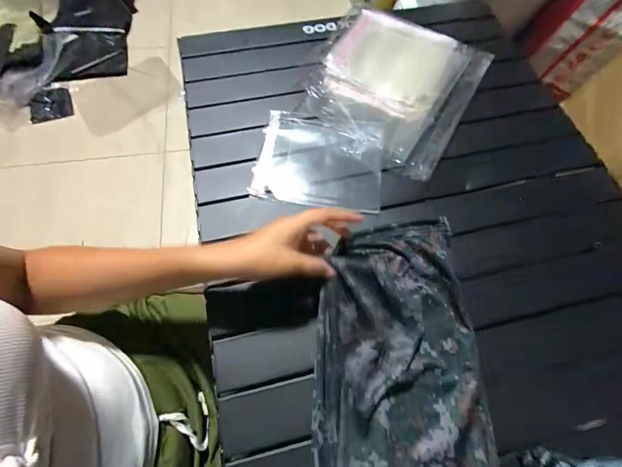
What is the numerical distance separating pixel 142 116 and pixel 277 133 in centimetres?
80.3

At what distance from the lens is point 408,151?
1.449 ft

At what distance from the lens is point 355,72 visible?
485mm

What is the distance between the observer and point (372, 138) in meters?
0.46

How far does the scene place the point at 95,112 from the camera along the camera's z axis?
1.03 m

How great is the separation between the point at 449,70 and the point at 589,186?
0.28 m

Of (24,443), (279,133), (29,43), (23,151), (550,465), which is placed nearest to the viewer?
(24,443)

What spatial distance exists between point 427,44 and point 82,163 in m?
1.01

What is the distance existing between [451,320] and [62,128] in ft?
4.14

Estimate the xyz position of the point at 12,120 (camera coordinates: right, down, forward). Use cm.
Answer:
(-97.1, -36.7, 97.0)

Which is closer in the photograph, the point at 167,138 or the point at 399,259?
the point at 399,259

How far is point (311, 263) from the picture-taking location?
0.31 m

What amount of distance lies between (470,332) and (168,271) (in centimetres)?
33.4

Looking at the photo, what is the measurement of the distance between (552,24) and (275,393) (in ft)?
2.88

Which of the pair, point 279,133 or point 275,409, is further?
point 279,133

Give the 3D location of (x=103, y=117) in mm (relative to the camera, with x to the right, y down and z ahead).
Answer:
(-712, -398, 1028)

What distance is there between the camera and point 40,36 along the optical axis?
3.511 feet

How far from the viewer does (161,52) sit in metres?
1.17

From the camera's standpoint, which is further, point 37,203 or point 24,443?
point 37,203

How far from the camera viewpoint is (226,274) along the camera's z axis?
0.30m

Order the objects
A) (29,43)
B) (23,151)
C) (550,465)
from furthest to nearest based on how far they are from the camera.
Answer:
(29,43), (23,151), (550,465)

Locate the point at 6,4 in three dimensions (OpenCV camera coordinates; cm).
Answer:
(-111.1, -83.5, 109.1)

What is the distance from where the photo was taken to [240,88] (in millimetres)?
485
